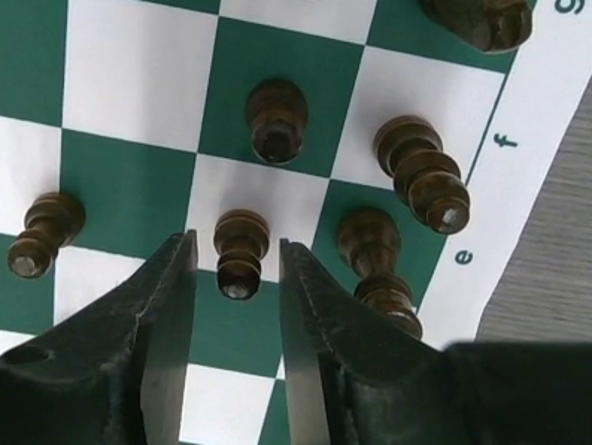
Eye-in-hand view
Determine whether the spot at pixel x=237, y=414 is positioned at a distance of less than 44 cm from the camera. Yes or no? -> yes
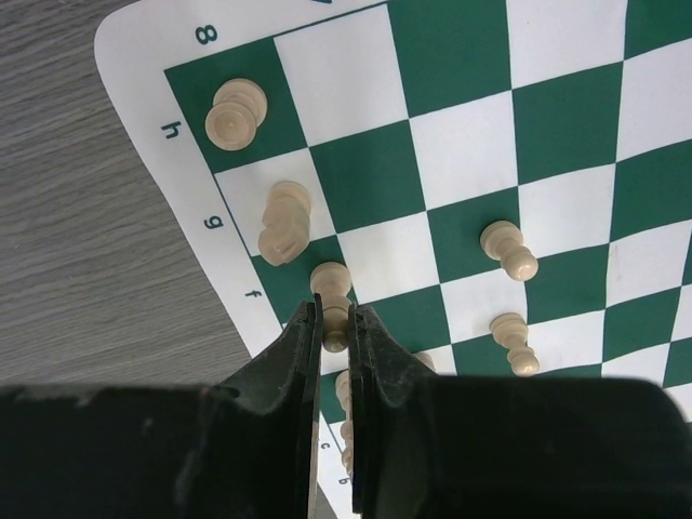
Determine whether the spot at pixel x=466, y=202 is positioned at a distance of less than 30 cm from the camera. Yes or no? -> yes
